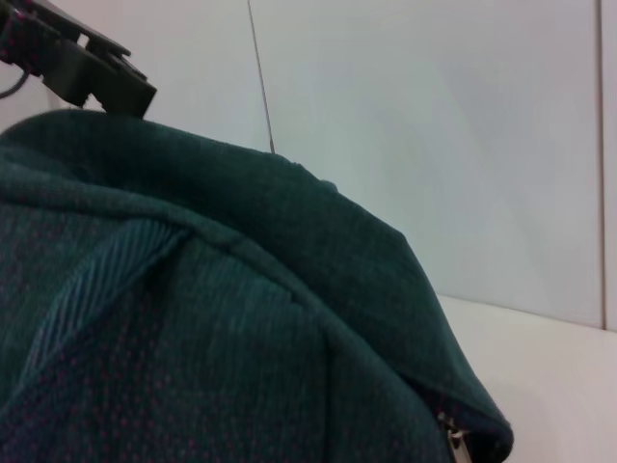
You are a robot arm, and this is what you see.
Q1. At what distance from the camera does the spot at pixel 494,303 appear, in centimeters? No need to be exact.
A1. Roughly 50 centimeters from the viewpoint.

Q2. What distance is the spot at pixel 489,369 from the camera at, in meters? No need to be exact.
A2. Around 0.44 meters.

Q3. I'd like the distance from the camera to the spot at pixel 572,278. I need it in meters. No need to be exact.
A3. 0.44 meters from the camera.

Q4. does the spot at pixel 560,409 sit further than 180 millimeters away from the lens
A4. yes

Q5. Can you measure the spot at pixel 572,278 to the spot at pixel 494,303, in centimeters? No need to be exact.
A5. Roughly 8 centimeters.

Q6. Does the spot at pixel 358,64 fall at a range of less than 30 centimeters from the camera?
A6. no

